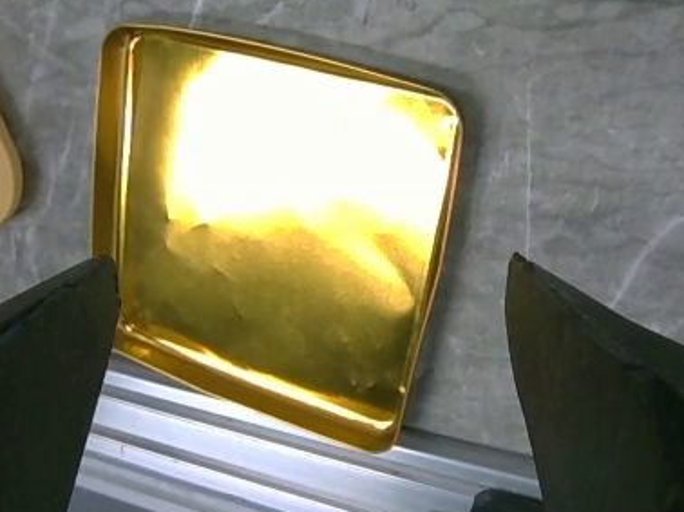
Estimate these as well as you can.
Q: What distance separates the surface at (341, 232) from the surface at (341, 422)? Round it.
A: ~10 cm.
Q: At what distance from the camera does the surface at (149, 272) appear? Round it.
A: ~37 cm.
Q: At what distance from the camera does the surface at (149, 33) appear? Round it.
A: ~32 cm.
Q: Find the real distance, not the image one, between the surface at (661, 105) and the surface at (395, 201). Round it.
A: ~11 cm.
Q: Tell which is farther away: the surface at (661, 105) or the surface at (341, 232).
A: The surface at (341, 232).
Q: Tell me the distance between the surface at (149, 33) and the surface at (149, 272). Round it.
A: ~12 cm.
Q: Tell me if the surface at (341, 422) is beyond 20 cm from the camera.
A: Yep.
